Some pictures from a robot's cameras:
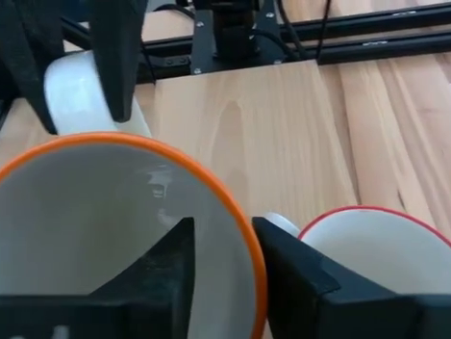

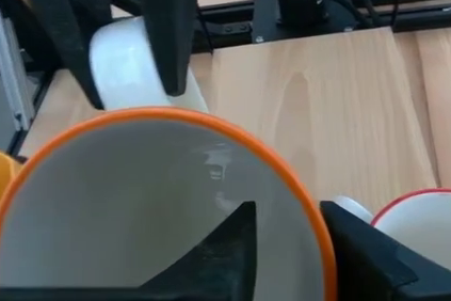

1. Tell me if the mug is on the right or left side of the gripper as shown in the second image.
left
